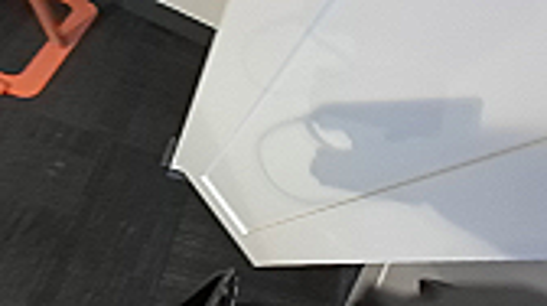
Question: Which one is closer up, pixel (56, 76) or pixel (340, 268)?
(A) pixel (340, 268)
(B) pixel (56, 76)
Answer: B

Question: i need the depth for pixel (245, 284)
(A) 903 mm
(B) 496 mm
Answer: A

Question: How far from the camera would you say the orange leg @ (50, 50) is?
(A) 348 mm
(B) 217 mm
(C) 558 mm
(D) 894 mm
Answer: D

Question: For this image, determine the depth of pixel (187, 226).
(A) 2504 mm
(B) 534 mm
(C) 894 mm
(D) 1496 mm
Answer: C

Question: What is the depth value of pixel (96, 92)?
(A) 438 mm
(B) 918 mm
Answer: B

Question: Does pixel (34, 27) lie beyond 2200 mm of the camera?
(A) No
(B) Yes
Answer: A

